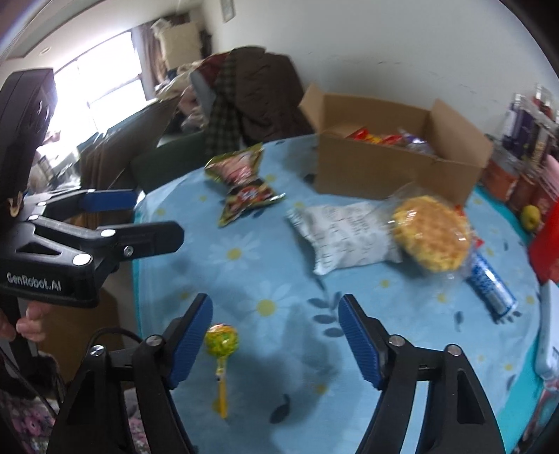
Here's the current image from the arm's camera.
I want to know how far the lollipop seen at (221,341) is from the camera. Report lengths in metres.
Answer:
0.141 m from the camera.
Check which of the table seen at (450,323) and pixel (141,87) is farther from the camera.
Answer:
Pixel (141,87) is further away.
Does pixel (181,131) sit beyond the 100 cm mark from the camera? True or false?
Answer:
true
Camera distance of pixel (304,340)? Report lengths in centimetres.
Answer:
I'd estimate 15.5 cm.
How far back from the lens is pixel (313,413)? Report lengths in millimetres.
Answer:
Somewhere near 112 mm.
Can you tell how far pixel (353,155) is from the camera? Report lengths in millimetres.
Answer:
Its depth is about 228 mm.
